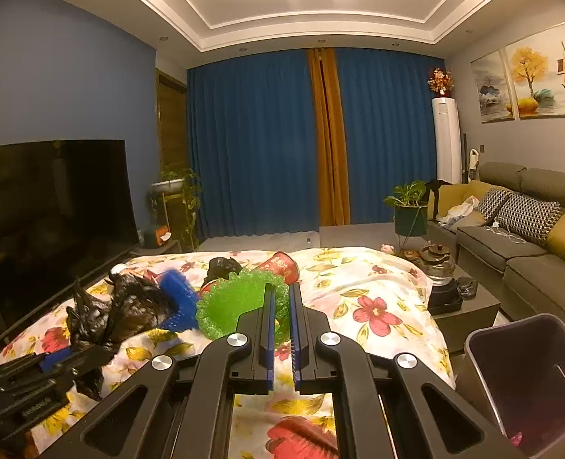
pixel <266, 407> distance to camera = 0.18 m
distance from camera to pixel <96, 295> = 0.40 m
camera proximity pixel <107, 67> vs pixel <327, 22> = Pixel <107, 67>
